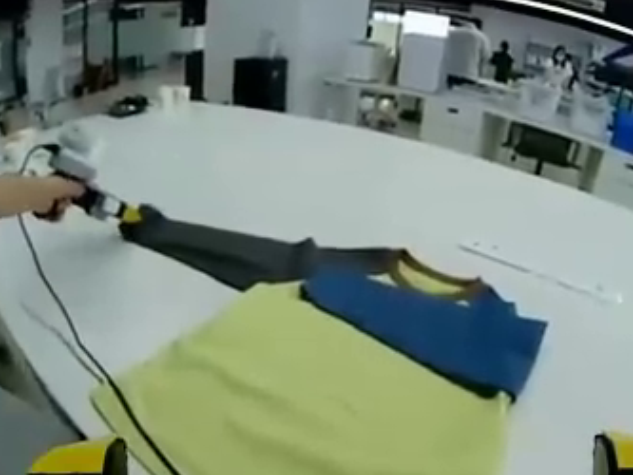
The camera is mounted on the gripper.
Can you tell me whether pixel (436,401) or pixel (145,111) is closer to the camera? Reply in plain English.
Pixel (436,401) is closer.
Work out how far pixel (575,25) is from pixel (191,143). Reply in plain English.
Somewhere around 6.65 meters.
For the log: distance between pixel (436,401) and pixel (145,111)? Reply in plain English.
Roughly 1.64 meters in a straight line.
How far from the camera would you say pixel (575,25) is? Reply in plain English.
4.86 meters or so.
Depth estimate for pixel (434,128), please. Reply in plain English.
2.43 meters, roughly.
